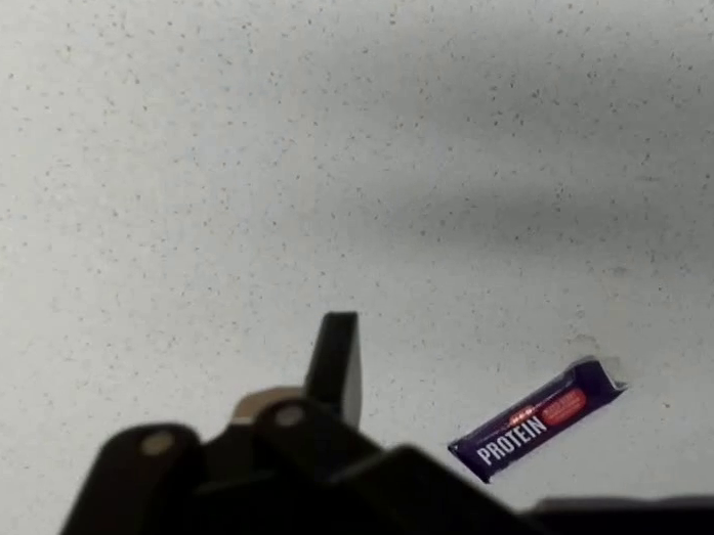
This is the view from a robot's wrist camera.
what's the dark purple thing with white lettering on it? it's a protein bar in a wrapper.
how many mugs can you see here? there are no mugs in view.
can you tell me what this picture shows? a wrapped protein bar lies on a pale speckled surface, with part of a black gripper along the bottom edge.
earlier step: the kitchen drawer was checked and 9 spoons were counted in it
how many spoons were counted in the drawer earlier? 9 spoons
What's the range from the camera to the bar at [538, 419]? Around 22.2 inches
